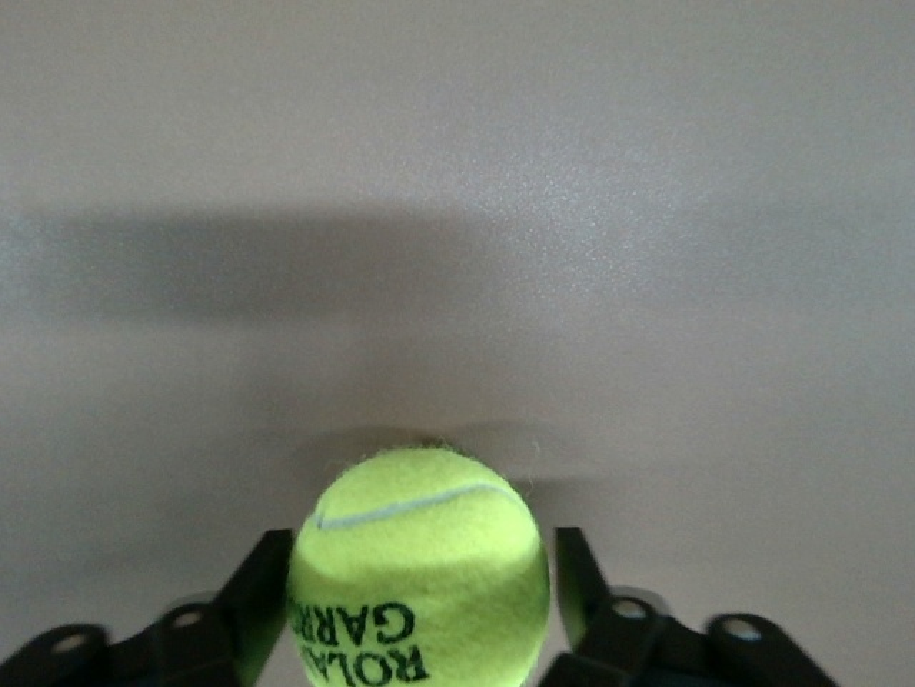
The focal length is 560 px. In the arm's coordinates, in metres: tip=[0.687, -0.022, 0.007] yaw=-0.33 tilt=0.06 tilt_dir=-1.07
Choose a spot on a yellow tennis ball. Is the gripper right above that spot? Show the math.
Yellow tennis ball: at (421, 578)
Where the gripper would land: (424, 547)
Offset right in the picture ≈ 0.001 m
Offset up in the picture ≈ 0.018 m (measured parallel to the ground, though from here the point appears below the landing spot)
Picture right, in the arm's axes = (cos(yaw), sin(yaw)) = (cos(-0.33), sin(-0.33)) = (0.946, -0.324)
Picture up, in the arm's axes = (-sin(yaw), cos(yaw)) = (0.324, 0.946)
Move = offset right * picture right + offset up * picture up = 0.001 * (0.946, -0.324) + 0.018 * (0.324, 0.946) = (0.007, 0.017) m
New position = tip + move = (0.687, -0.022) + (0.007, 0.017) = (0.694, -0.005) m
Length of the move = sqrt(0.007^2 + 0.017^2) = 0.018 m
Lined up (within 0.02 m)? 0.018 < 0.02, so yes
